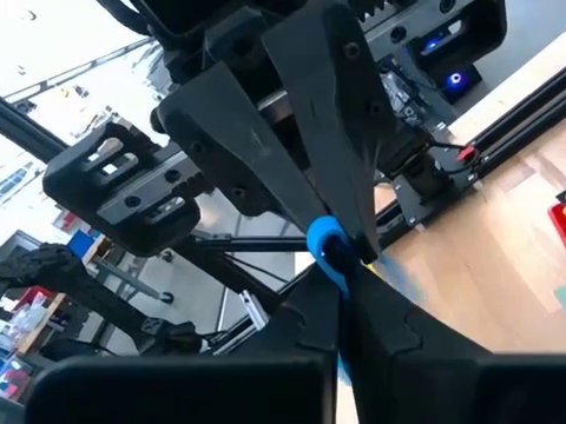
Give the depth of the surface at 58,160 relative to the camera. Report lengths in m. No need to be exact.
0.16
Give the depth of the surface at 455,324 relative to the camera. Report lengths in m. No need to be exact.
0.44
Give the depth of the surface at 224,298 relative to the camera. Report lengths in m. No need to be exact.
3.12
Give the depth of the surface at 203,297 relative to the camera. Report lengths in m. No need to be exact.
3.51
